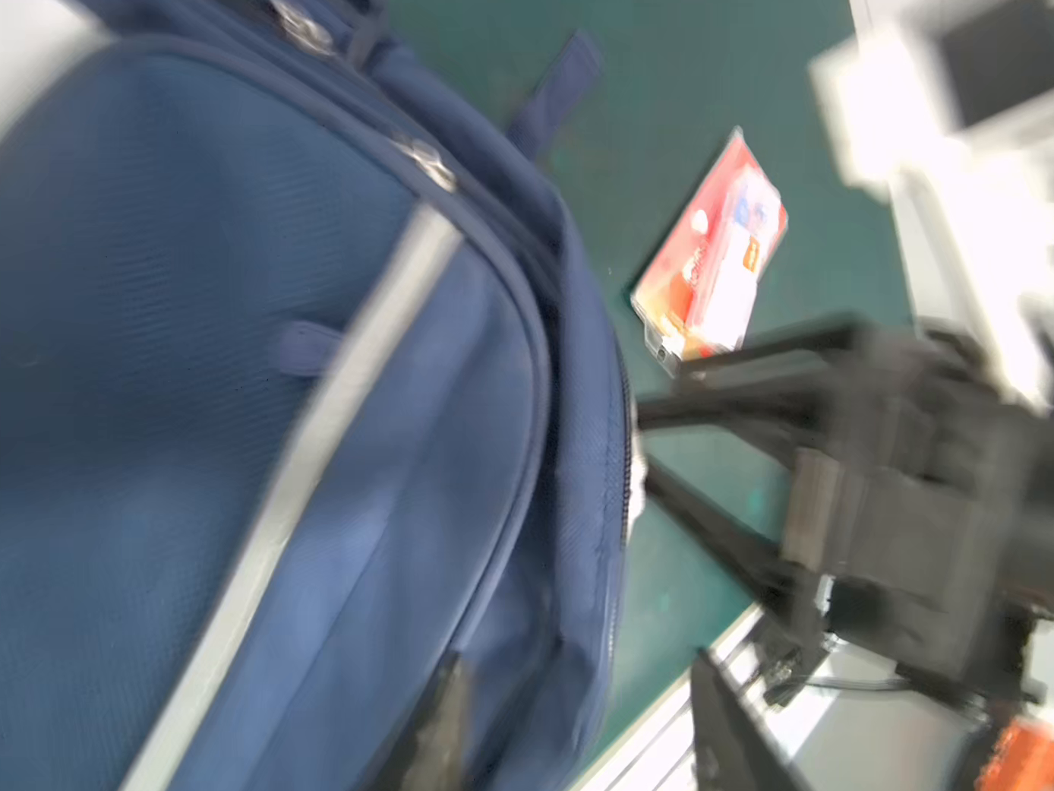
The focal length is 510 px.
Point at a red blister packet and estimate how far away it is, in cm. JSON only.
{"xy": [692, 298], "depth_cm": 35.4}
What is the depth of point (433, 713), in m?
0.077
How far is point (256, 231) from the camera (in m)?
0.136
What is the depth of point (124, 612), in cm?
13.2
